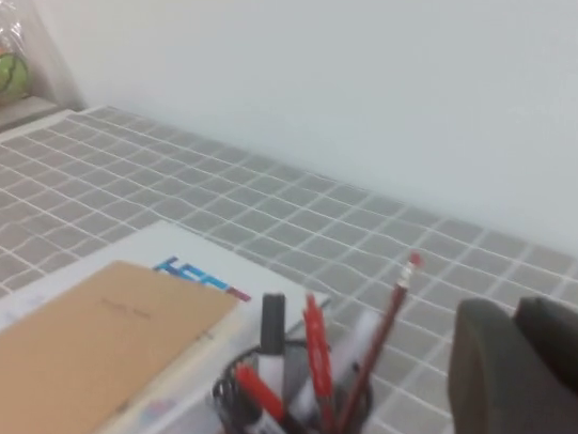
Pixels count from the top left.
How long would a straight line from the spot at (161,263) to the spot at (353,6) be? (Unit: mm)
About 343 mm
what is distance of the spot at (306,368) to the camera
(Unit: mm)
About 403 mm
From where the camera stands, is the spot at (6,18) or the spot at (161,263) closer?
The spot at (161,263)
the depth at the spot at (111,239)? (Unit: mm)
About 730 mm
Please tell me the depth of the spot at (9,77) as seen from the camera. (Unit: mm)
About 1121 mm
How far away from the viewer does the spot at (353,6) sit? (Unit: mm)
About 706 mm
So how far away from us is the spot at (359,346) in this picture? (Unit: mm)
About 401 mm
